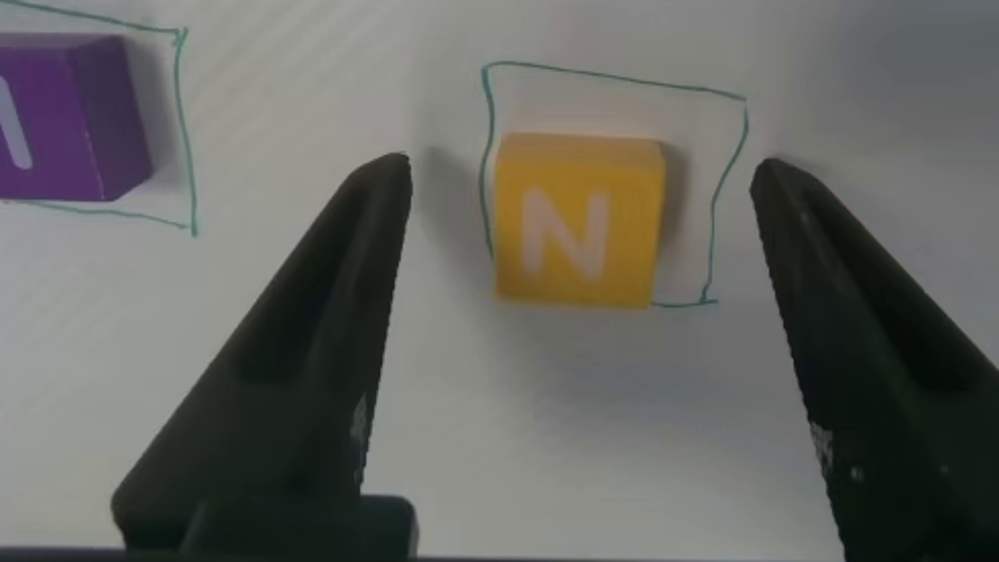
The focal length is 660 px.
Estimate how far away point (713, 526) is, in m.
0.170
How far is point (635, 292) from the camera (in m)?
0.127
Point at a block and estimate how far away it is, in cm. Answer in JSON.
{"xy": [29, 90], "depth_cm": 11.5}
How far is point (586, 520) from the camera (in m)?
0.172
